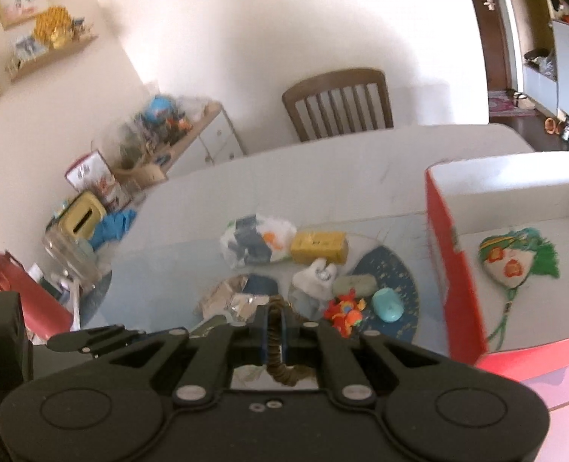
### Determine whether the surface at (503, 348) or the surface at (446, 158) is closer to the camera. Return JSON.
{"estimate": "surface at (503, 348)"}

### What's the straight distance from the surface at (503, 348) over to the surface at (74, 141)? Measure in metres. Roughly is fine. Return JSON.
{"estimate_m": 1.30}

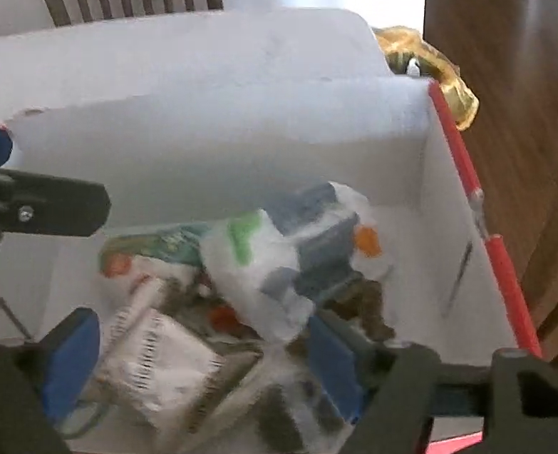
### Determine whether the surface at (2, 317) or the surface at (120, 96) is closer to the camera. Return JSON.
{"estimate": "surface at (2, 317)"}

### What's the straight distance from the surface at (463, 114) over to the surface at (2, 317)? Measure in metres. Roughly is fine. Return JSON.
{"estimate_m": 1.22}

